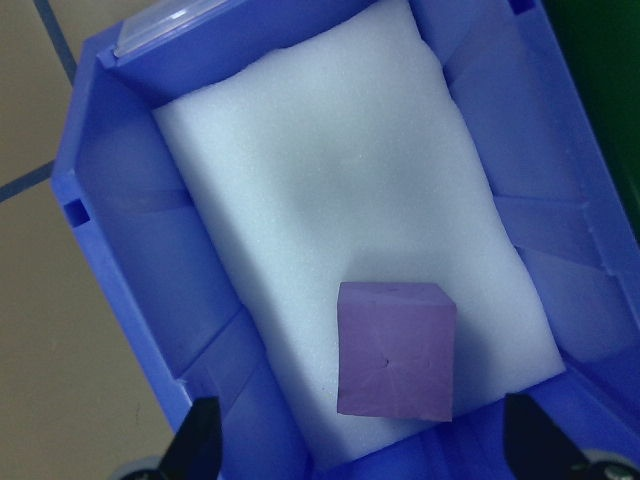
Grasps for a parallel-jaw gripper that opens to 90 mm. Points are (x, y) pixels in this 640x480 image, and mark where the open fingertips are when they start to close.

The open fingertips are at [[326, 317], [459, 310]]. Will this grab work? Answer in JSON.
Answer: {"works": true}

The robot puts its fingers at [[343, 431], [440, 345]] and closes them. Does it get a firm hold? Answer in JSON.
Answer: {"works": false, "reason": "finger_hits_object"}

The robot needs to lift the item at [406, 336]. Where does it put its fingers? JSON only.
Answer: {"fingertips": [[320, 342], [462, 344]]}

